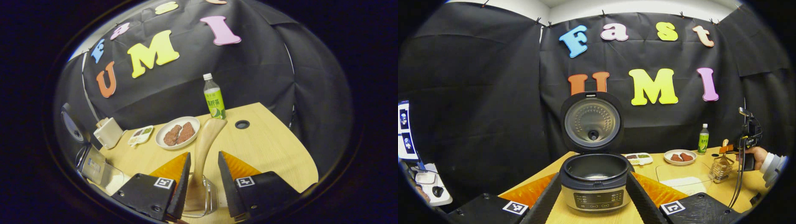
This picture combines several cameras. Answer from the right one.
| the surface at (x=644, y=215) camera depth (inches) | 2.8 |
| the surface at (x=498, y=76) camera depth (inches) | 27.4 |
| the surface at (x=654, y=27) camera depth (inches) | 34.0 |
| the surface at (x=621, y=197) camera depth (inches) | 10.7 |
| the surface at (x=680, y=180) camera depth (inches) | 14.7 |
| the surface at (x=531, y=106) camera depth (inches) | 36.8 |
